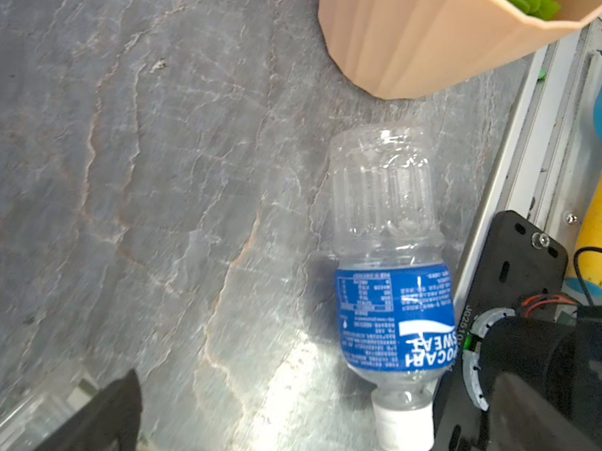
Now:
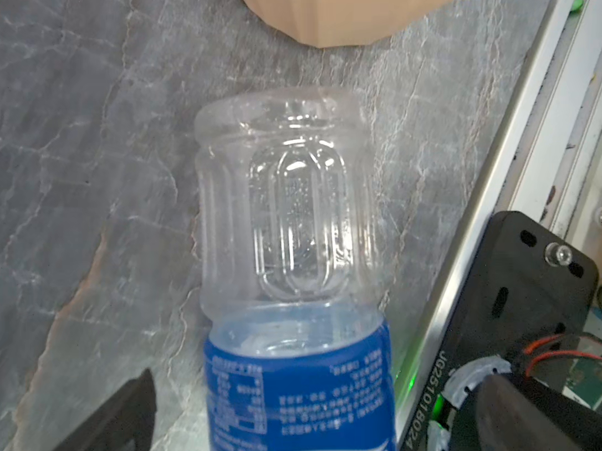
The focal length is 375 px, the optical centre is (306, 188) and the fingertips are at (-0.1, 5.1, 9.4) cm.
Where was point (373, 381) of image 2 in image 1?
[446, 287]
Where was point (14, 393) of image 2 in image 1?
[205, 315]
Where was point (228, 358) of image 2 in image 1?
[365, 272]
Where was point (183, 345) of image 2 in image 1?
[305, 289]
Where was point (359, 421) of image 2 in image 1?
[442, 307]
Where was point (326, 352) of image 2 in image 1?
[422, 266]
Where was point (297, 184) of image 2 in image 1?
[403, 173]
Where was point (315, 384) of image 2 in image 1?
[419, 282]
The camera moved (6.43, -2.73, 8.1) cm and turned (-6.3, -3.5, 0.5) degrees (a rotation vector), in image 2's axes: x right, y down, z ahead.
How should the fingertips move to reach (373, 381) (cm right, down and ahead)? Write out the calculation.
Same point in image 1: (446, 287)
Lens distortion: small
Without the rotation = (446, 287) rotated by (6.3, 3.5, -0.5) degrees = (470, 245)
Shift in y = 245 - 381 = -136 px
Pixels from centre = 245 - 188 = 57 px
Depth = (focal length * move down - pixels from centre * move ahead) / shift = (375 * (-2.73) - 57 * 8.1) / (-136) = (-1023.75 - 461.7) / (-136) = -1485.45 / (-136) = 10.9 cm
Right of the camera ≈ 1.9 cm
Down from the camera ≈ 5.3 cm
From the fingertips = (right, down, depth) - fingertips = (1.9, 5.3, 10.9) - (-0.1, 5.1, 9.4) = (2.0, 0.2, 1.5) cm
Would the fingertips close on that exact spot? maybe
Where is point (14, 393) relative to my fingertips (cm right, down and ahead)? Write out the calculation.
Same point in image 1: (205, 315)
Lens distortion: small
Without the rotation = (205, 315) rotated by (6.3, 3.5, -0.5) degrees = (233, 270)
Shift in x = 233 - 14 = 219 px
Pixels from centre = 233 - 306 = -73 px
Depth = (focal length * move right - pixels from centre * move ahead) / shift = (375 * 6.43 - (-73) * 8.1) / 219 = (2411.25 - (-591.3)) / 219 = 3002.55 / 219 = 13.7 cm
Right of the camera ≈ -10.7 cm
Down from the camera ≈ 7.0 cm
From the fingertips = (right, down, depth) - fingertips = (-10.7, 7.0, 13.7) - (-0.1, 5.1, 9.4) = (-10.6, 1.9, 4.3) cm
Would the fingertips close on that exact spot? no
